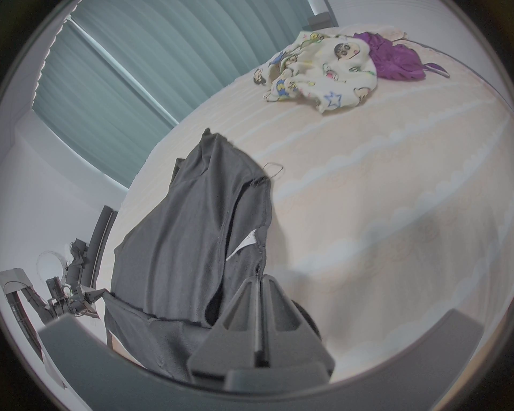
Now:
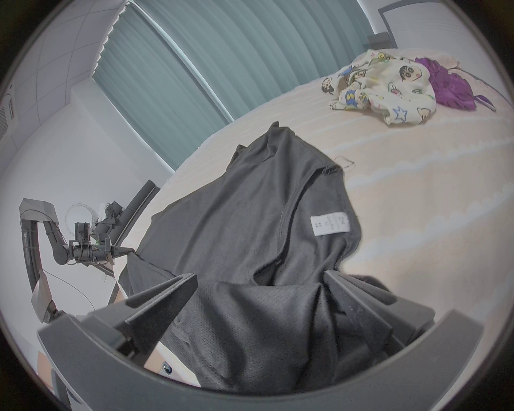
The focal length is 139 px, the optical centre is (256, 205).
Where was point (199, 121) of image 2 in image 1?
[143, 131]
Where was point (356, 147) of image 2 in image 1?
[287, 146]
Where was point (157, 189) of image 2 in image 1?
[115, 213]
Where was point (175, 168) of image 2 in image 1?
[127, 186]
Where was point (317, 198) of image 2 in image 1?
[245, 218]
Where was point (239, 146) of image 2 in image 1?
[178, 159]
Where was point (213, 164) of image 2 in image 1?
[159, 182]
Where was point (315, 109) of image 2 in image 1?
[250, 104]
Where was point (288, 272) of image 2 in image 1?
[230, 300]
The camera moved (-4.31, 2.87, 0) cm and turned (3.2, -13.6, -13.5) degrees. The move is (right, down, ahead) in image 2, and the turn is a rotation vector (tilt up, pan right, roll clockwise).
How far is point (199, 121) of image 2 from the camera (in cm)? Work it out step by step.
In image 1: (143, 131)
Lens distortion: too large to triangulate
Depth by eye: about 155.0 cm
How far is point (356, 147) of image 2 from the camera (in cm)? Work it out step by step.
In image 1: (287, 146)
Lens distortion: too large to triangulate
Depth by eye: about 15.7 cm
